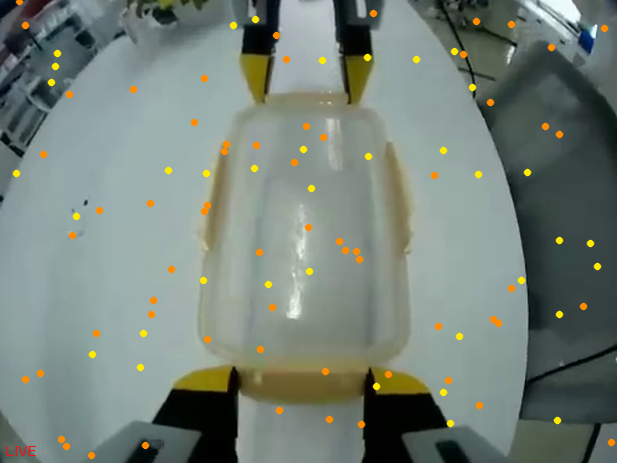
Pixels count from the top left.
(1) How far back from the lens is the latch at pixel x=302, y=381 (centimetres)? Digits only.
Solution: 10.4
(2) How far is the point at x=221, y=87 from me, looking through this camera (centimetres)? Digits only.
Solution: 35.2
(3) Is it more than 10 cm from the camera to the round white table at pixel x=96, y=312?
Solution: yes
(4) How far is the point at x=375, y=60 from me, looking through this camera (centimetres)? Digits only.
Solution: 35.5
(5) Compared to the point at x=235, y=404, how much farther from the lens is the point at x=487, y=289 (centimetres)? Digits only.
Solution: 12.8
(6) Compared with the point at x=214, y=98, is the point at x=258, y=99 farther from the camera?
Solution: no
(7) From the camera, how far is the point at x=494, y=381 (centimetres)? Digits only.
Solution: 17.4
